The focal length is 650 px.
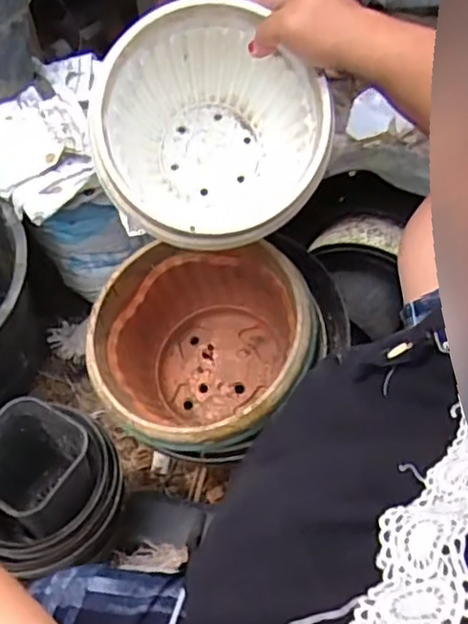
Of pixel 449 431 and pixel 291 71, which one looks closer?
pixel 449 431

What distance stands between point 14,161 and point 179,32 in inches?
12.12

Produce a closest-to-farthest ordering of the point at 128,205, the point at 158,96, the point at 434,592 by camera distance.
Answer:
the point at 434,592, the point at 128,205, the point at 158,96

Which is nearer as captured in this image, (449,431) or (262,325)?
(449,431)

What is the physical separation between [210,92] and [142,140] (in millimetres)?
86

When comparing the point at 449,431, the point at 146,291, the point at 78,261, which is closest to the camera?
the point at 449,431

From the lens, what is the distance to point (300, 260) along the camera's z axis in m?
0.707

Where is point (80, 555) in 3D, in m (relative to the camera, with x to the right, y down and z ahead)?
(-0.149, 0.236, 0.629)

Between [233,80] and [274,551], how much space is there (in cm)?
48.9

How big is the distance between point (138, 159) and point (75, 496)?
0.353 m

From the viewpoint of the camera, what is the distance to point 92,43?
4.585 feet

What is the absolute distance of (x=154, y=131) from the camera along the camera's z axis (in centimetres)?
65.2

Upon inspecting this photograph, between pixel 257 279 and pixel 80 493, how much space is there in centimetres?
29.6

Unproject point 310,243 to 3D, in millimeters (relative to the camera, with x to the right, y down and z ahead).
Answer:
(101, -90, 851)

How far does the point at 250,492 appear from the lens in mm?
346

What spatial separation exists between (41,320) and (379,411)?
76.9 centimetres

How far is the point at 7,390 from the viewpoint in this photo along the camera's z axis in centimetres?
87.5

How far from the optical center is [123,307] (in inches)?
28.14

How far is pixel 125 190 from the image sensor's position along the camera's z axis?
56.1 cm

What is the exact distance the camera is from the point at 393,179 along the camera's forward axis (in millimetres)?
762

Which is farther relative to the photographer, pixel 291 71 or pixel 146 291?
pixel 146 291

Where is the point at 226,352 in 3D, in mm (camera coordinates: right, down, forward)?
(-9, 49, 800)

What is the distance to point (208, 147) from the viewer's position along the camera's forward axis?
2.194ft
